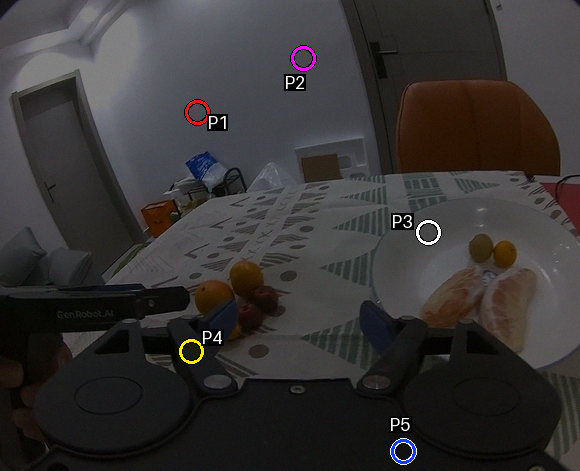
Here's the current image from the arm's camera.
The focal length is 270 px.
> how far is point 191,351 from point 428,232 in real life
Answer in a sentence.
It's about 24.6 cm.
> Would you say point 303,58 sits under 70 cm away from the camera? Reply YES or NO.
NO
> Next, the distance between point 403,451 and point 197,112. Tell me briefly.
Around 216.2 cm.
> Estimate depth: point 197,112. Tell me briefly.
Roughly 178.5 cm from the viewpoint.
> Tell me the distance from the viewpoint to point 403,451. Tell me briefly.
Roughly 3.5 cm from the viewpoint.
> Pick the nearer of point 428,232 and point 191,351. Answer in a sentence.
Point 191,351 is in front.
